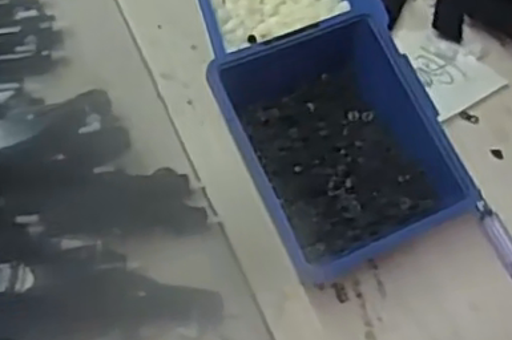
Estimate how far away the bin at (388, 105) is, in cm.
46.6
